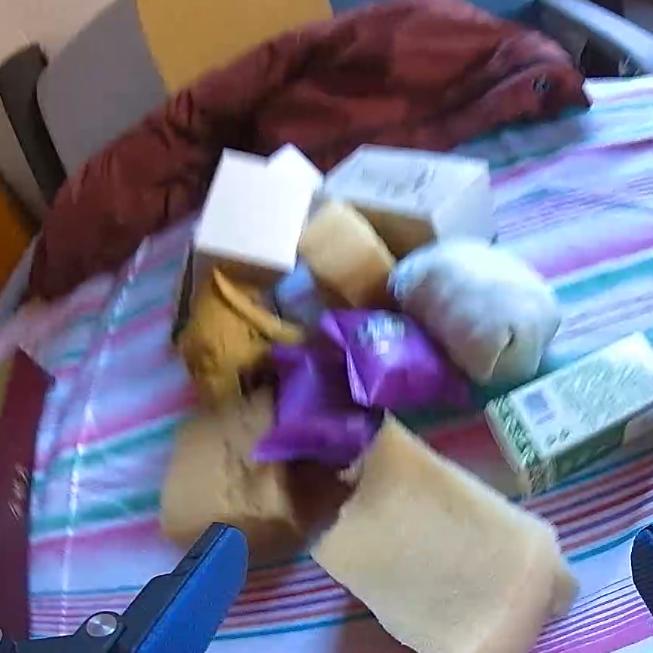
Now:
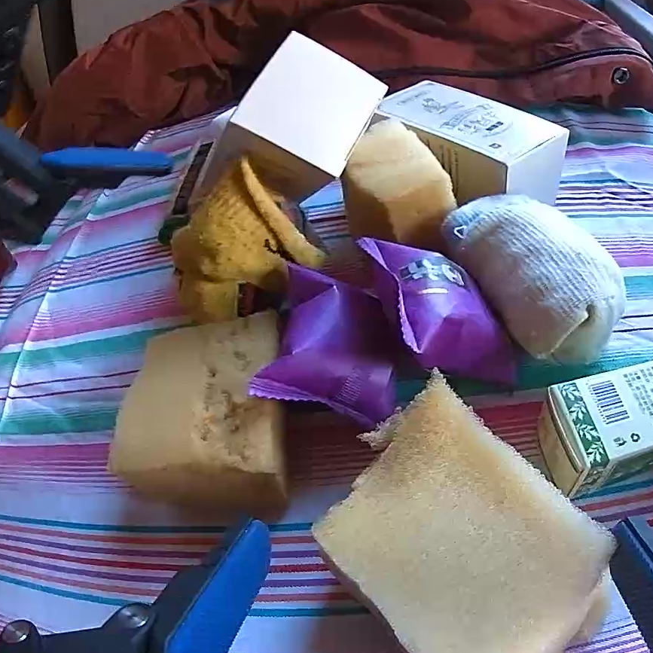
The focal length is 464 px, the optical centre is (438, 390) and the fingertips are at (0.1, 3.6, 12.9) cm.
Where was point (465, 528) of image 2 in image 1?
[428, 534]
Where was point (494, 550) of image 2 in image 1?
[453, 548]
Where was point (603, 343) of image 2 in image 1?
[539, 354]
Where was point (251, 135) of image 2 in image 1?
[216, 250]
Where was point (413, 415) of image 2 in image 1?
[375, 451]
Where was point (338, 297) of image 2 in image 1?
[311, 368]
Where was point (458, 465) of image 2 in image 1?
[415, 486]
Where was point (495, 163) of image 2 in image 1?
[423, 216]
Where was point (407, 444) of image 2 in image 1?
[374, 476]
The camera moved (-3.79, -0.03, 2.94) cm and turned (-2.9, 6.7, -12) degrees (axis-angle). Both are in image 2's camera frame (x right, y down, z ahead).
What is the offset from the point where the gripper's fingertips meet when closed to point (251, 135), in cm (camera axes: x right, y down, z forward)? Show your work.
Match in image 1: (216, 250)
Lens distortion: large, but it has little effect on this depth
Without the rotation = (216, 250) rotated by (2.9, -6.7, 12) degrees = (181, 161)
Disparity in x = 181 - 251 = -70 px
Pixels from centre = 181 - 438 = -257 px
Depth = (focal length * move right - pixels from centre * move ahead) / disparity = (464 * (-3.79) - (-257) * 2.94) / (-70) = (-1758.56 - (-755.58)) / (-70) = -1002.98 / (-70) = 14.3 cm
Right of the camera ≈ -7.0 cm
Down from the camera ≈ -9.5 cm
Offset = (right, down, depth) - fingertips = (-7.0, -9.5, 14.3) - (0.1, 3.6, 12.9) = (-7.1, -13.1, 1.4) cm
Between the fingers? no
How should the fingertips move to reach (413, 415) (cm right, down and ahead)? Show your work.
Match in image 1: (375, 451)
Lens distortion: small
Without the rotation = (375, 451) rotated by (2.9, -6.7, 12) degrees = (310, 408)
Disparity in x = 310 - 413 = -103 px
Pixels from centre = 310 - 438 = -128 px
Depth = (focal length * move right - pixels from centre * move ahead) / disparity = (464 * (-3.79) - (-128) * 2.94) / (-103) = (-1758.56 - (-376.32)) / (-103) = -1382.24 / (-103) = 13.4 cm
Right of the camera = (x - centre x) * depth / focal length = (413 - 438) * 13.4 / 464 = -0.7 cm
Down from the camera = (y - centre y) * depth / focal length = (415 - 390) * 13.4 / 464 = 0.7 cm
Offset = (right, down, depth) - fingertips = (-0.7, 0.7, 13.4) - (0.1, 3.6, 12.9) = (-0.8, -2.9, 0.5) cm
Between the fingers? no
